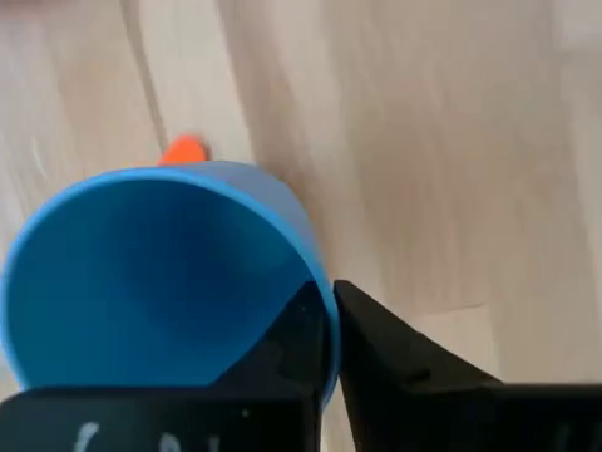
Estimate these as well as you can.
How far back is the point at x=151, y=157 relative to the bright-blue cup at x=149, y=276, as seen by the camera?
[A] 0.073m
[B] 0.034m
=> [A] 0.073m
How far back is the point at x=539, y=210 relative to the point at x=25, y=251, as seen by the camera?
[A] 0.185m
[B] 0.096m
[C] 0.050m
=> [B] 0.096m
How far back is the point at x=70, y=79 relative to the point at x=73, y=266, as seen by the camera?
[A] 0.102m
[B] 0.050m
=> [A] 0.102m
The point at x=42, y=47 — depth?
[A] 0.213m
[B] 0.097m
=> [A] 0.213m
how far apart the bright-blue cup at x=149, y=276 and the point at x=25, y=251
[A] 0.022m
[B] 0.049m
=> [B] 0.049m
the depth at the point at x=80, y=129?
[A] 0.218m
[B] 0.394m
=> [A] 0.218m
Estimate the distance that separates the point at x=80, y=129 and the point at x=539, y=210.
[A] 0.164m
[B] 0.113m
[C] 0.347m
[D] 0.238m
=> [D] 0.238m
